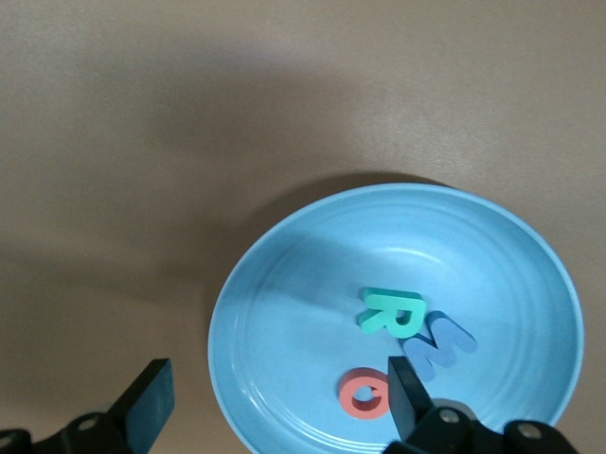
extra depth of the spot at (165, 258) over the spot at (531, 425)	11 cm.
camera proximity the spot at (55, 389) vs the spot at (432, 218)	The spot at (432, 218).
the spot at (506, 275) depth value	20 cm.
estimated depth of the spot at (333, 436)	23 cm.
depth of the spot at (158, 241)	21 cm.
